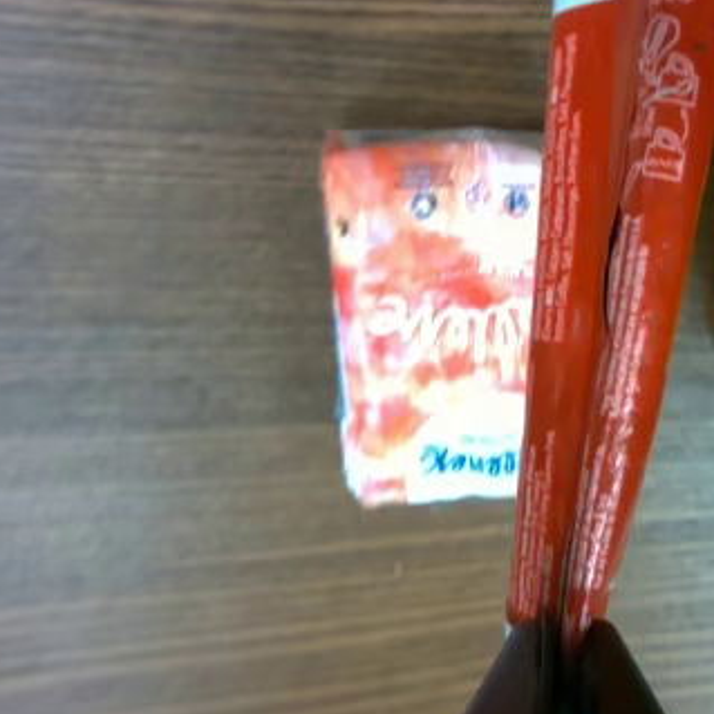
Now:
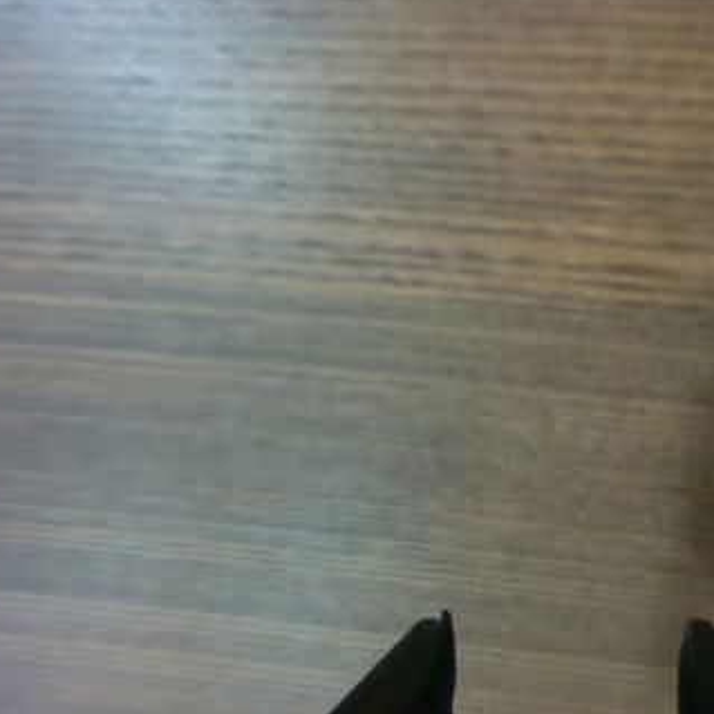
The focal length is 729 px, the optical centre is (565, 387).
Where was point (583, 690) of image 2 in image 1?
[214, 464]
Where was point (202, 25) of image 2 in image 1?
out of view
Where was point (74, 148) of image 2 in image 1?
out of view
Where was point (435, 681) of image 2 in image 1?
on the gripper
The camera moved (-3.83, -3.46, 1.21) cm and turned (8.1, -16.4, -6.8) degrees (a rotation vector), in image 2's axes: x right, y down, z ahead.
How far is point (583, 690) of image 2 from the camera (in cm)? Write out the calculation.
Match in image 1: (214, 464)
Lens distortion: small
Without the rotation = (214, 464) rotated by (-8.1, 16.4, 6.8) degrees = (429, 531)
Disparity in y = 531 - 690 = -159 px
Pixels from centre = 531 - 387 = 144 px
Depth = (focal length * move down - pixels from centre * move ahead) / disparity = (729 * (-3.46) - 144 * 1.21) / (-159) = (-2522.34 - 174.24) / (-159) = -2696.58 / (-159) = 17.0 cm
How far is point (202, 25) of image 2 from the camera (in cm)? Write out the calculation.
Match in image 1: out of view, so can't triangulate
Estimated depth ~ 12.9 cm
